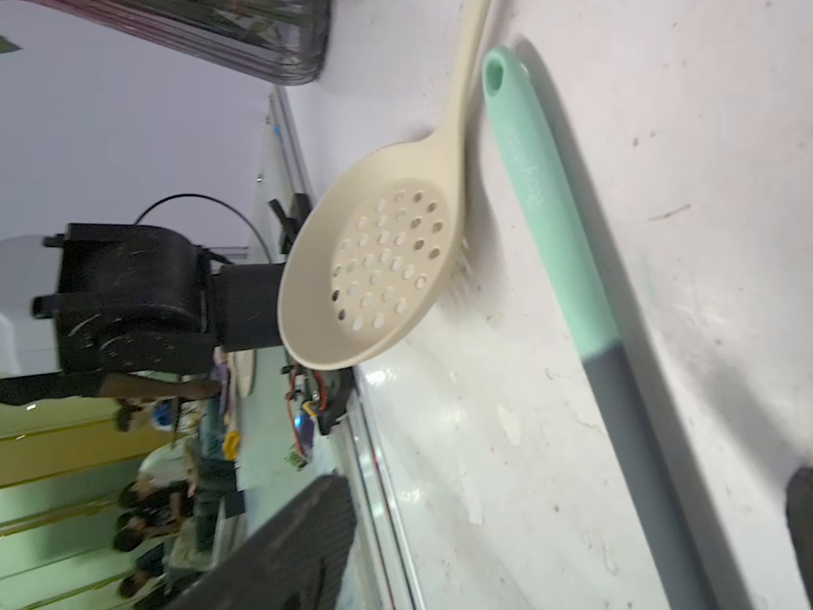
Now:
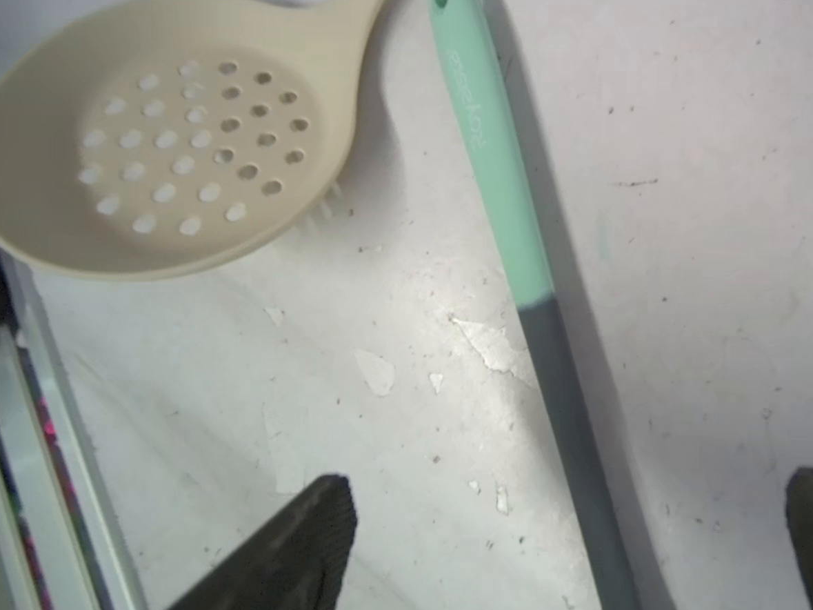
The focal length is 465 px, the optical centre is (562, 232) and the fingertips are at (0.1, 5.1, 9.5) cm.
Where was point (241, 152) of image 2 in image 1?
[404, 259]
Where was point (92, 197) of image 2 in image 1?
[336, 312]
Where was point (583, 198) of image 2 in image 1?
[628, 241]
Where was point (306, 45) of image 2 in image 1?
[435, 162]
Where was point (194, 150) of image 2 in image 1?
[381, 264]
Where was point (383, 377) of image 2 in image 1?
[514, 429]
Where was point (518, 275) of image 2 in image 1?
[577, 331]
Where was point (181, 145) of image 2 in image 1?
[375, 262]
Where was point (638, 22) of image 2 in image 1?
[645, 38]
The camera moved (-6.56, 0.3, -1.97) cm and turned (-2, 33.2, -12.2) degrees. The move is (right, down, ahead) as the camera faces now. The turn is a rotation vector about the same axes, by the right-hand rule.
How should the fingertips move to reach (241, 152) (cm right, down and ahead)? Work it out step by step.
Same point in image 1: (404, 259)
Lens distortion: small
With the camera's turn undone = (404, 259) rotated by (2, -33.2, 12.2) degrees = (-31, 160)
Shift in x = -31 - 241 = -272 px
Pixels from centre = -31 - 562 = -593 px
Depth = (focal length * move right - pixels from centre * move ahead) / shift = (465 * (-6.56) - (-593) * (-1.97)) / (-272) = (-3050.4 - 1168.21) / (-272) = -4218.61 / (-272) = 15.5 cm
Right of the camera ≈ -10.7 cm
Down from the camera ≈ -2.5 cm
From the fingertips = (right, down, depth) - fingertips = (-10.7, -2.5, 15.5) - (0.1, 5.1, 9.5) = (-10.8, -7.6, 6.0) cm
Between the fingers? no
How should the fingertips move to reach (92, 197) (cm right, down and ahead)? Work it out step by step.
Same point in image 1: (336, 312)
Lens distortion: small
With the camera's turn undone = (336, 312) rotated by (2, -33.2, 12.2) degrees = (-236, 218)
Shift in x = -236 - 92 = -328 px
Pixels from centre = -236 - 562 = -798 px
Depth = (focal length * move right - pixels from centre * move ahead) / shift = (465 * (-6.56) - (-798) * (-1.97)) / (-328) = (-3050.4 - 1572.06) / (-328) = -4622.46 / (-328) = 14.1 cm
Right of the camera = (x - centre x) * depth / focal length = (92 - 562) * 14.1 / 465 = -14.3 cm
Down from the camera = (y - centre y) * depth / focal length = (197 - 232) * 14.1 / 465 = -1.1 cm
From the fingertips = (right, down, depth) - fingertips = (-14.3, -1.1, 14.1) - (0.1, 5.1, 9.5) = (-14.4, -6.2, 4.6) cm
Between the fingers? no
